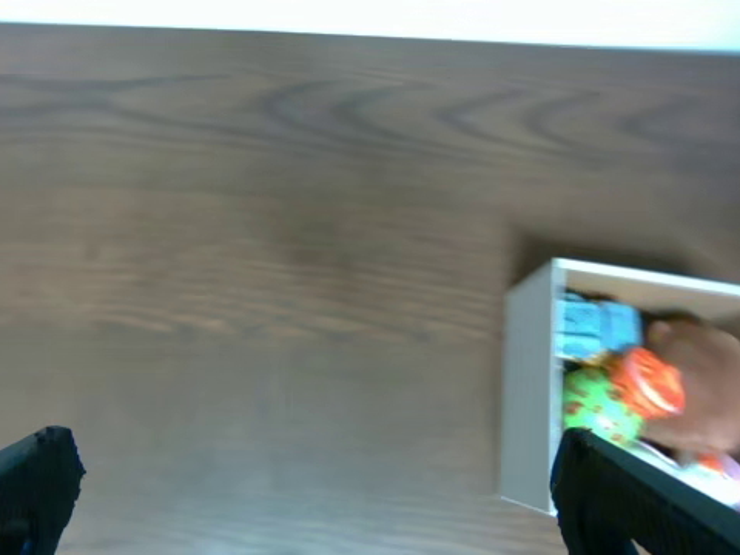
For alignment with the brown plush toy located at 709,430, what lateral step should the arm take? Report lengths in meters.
right by 0.305 m
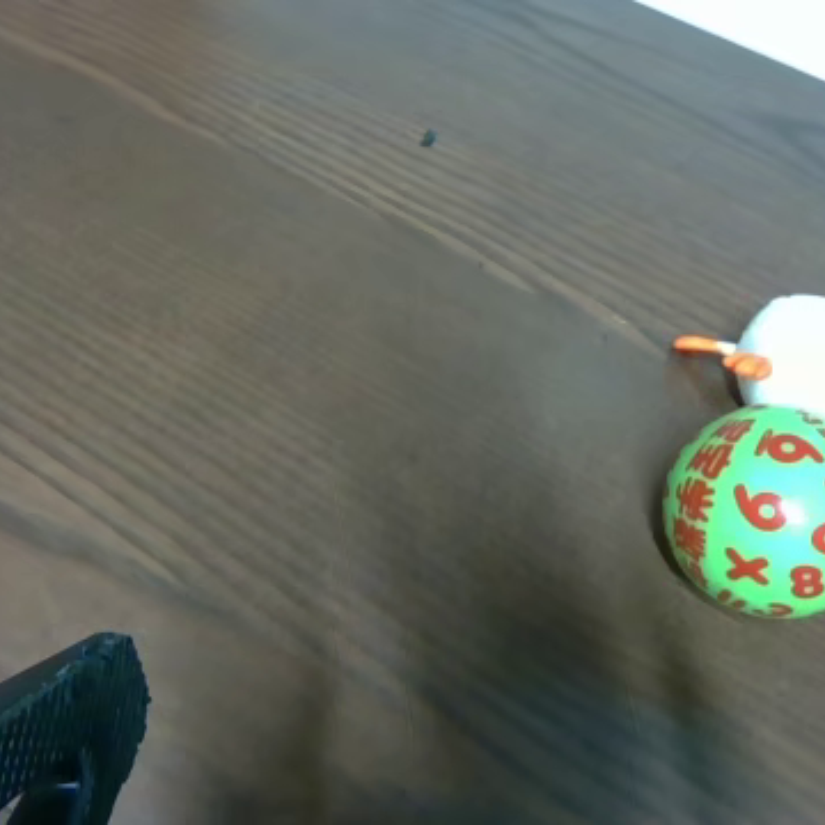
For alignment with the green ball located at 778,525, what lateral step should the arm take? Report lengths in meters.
right by 0.081 m
